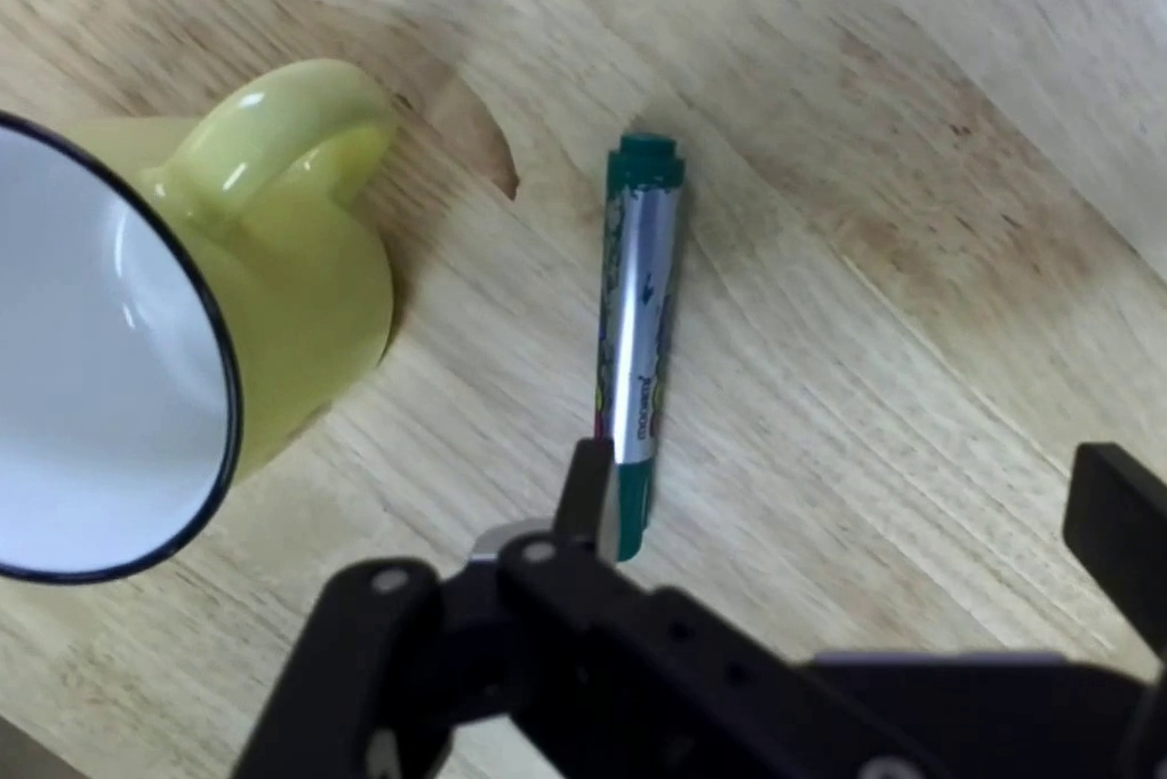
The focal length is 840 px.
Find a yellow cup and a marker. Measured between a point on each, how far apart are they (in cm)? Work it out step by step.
Yellow cup: pixel (308, 288), depth ≈ 18.8 cm
Marker: pixel (639, 322), depth ≈ 21.7 cm
Offset across the image ≈ 7.3 cm
Depth offset = 21.7 − 18.8 = 2.9 cm
Distance = √(offset across the image² + depth offset²) = √(7.3² + 2.9²) = 7.9 cm
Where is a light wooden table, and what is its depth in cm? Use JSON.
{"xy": [927, 391], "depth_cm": 23.3}
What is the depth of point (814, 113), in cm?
21.4
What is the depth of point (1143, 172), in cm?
21.0
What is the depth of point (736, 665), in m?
0.087
